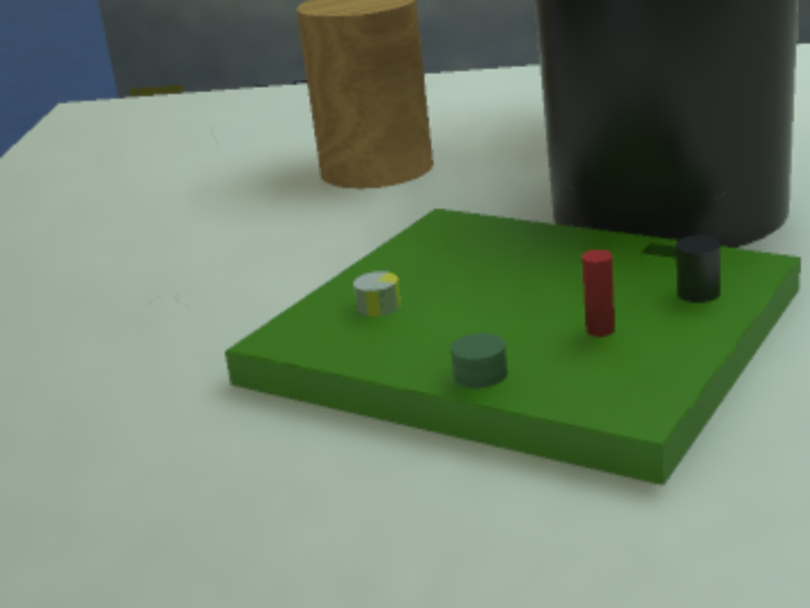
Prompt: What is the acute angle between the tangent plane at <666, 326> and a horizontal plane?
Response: 0°.

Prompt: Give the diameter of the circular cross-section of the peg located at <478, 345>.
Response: 0.016 metres.

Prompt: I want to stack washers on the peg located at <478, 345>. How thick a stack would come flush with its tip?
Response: 0.010 metres.

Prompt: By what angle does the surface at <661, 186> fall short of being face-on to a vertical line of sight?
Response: 89°.

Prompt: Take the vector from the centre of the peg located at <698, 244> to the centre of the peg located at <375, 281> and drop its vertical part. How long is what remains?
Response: 0.109 metres.

